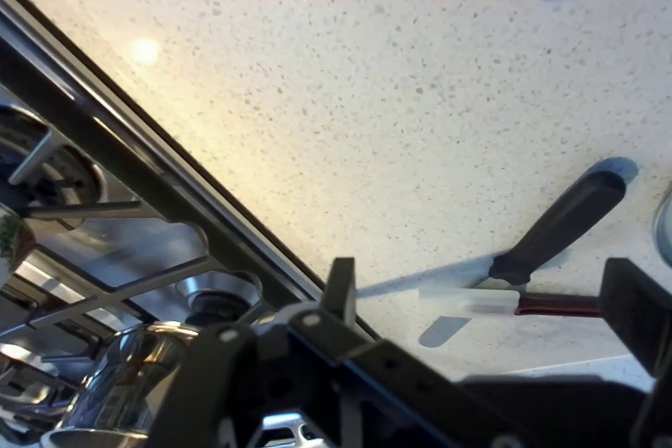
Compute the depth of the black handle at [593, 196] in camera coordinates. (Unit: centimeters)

29.6 centimetres.

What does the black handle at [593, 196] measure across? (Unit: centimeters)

2.9 centimetres.

